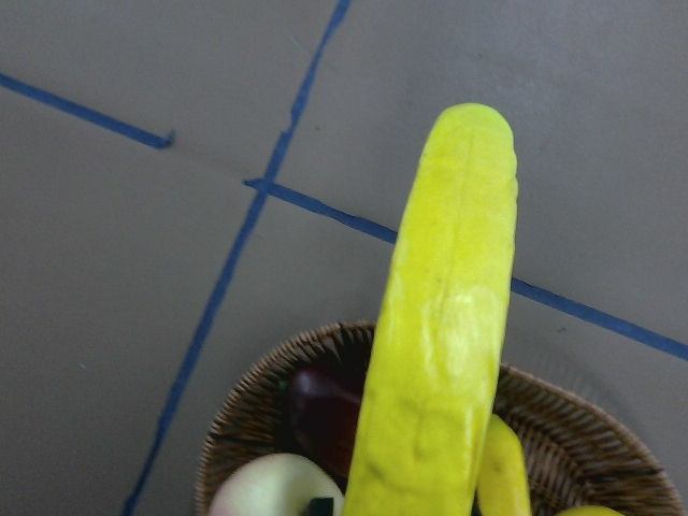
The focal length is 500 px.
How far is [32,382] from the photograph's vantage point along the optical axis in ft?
1.273

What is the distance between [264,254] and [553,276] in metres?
0.214

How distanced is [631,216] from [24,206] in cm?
47.3

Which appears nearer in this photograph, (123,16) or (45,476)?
(45,476)

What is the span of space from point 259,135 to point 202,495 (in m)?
0.261

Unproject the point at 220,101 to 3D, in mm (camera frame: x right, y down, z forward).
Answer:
(-100, -124, 400)

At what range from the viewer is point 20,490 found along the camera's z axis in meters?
0.379

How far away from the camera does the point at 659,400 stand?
0.344 m

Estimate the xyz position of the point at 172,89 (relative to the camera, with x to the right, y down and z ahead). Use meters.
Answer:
(-0.141, -0.136, 0.405)

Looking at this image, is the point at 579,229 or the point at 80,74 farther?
the point at 80,74

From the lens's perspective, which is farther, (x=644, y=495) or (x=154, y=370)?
(x=154, y=370)

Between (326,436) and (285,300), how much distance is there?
0.112 m

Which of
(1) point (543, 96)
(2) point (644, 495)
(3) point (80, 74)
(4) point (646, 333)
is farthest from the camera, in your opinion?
(3) point (80, 74)

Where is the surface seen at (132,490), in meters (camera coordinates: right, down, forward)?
(-0.159, 0.175, 0.371)

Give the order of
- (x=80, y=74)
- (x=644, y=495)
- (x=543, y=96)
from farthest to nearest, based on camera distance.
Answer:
1. (x=80, y=74)
2. (x=543, y=96)
3. (x=644, y=495)

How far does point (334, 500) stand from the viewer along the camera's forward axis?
11.44 inches

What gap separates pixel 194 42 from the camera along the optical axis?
40.8cm

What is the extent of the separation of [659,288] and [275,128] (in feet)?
1.009

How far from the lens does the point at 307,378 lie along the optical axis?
0.319 metres

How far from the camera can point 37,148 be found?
410 mm

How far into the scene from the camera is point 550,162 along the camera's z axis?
0.370 m

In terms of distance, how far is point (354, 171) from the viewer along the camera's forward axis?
0.383 meters

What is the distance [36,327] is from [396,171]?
0.309m
